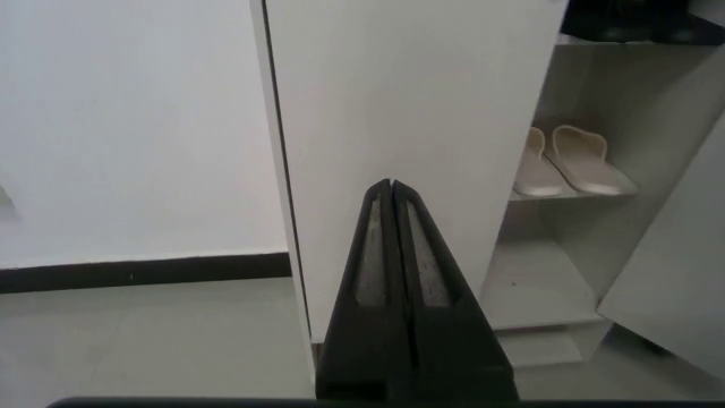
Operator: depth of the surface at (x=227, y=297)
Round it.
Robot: about 76 cm
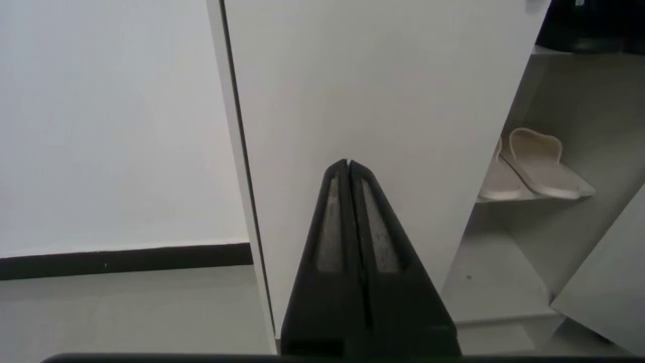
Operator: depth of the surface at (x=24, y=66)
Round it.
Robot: about 48 cm
